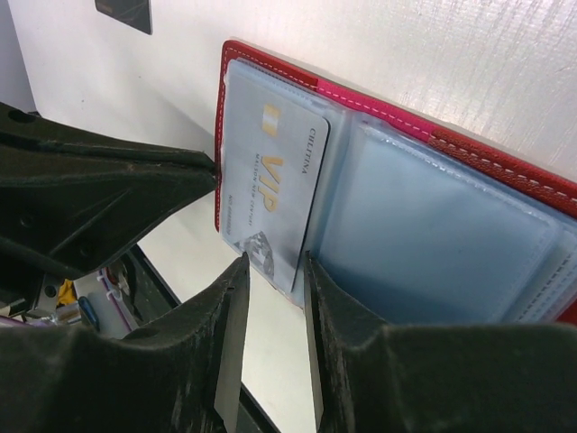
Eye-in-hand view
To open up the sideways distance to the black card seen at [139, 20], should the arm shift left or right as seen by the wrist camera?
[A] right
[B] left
A
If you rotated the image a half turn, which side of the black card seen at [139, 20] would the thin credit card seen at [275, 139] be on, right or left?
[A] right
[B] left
B
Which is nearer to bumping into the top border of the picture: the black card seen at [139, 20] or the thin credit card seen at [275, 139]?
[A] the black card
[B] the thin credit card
A
